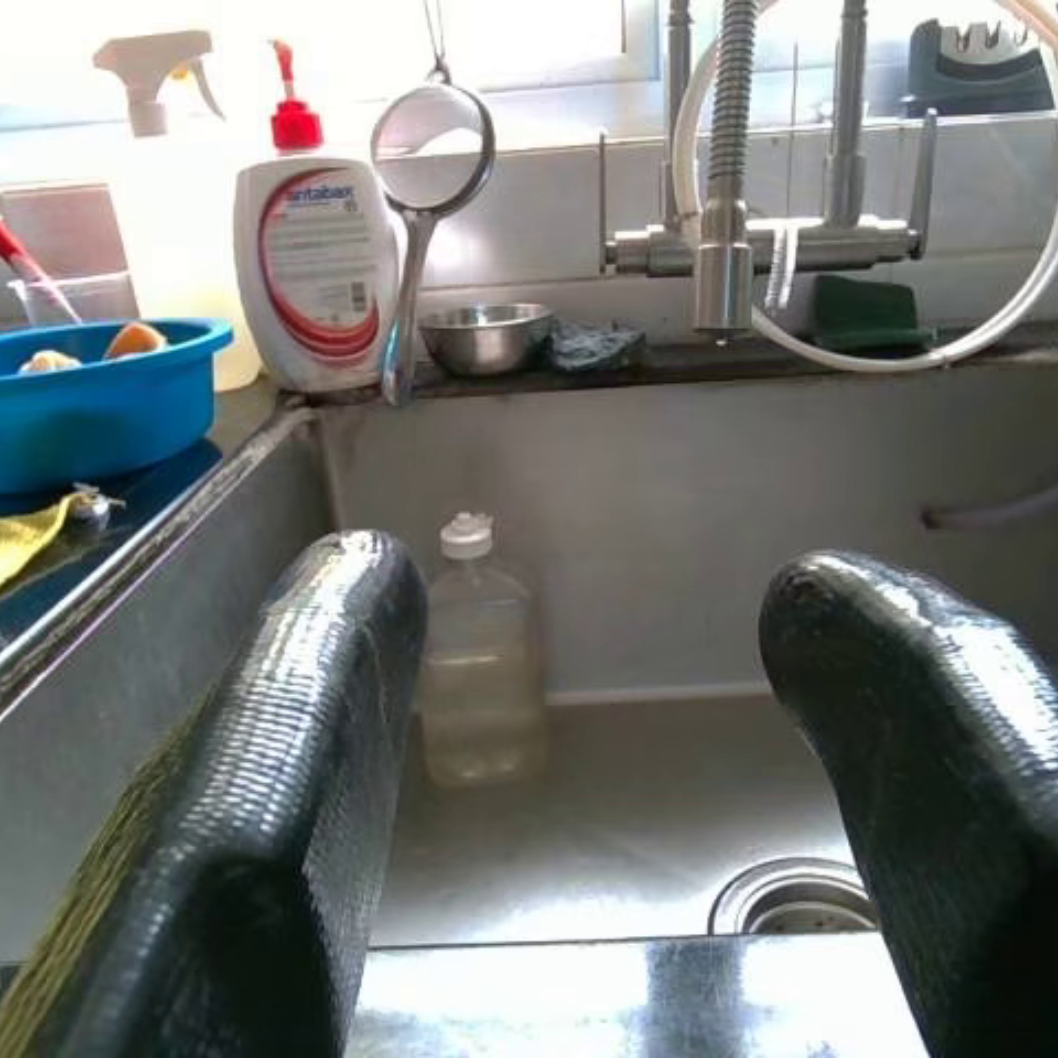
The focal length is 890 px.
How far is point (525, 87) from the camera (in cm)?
61.3
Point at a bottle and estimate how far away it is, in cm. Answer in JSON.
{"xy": [479, 688], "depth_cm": 52.9}
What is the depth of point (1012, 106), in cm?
55.2
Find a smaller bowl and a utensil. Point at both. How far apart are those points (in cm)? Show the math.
Smaller bowl: at (479, 340), depth ≈ 52.6 cm
Utensil: at (435, 142), depth ≈ 53.7 cm
Offset across the image ≈ 12.6 cm
Depth offset = 53.7 - 52.6 = 1.1 cm
Straight-line distance = sqrt(offset across the image^2 + depth offset^2) = sqrt(12.6^2 + 1.1^2) = 12.6 cm
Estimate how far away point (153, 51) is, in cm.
51.1
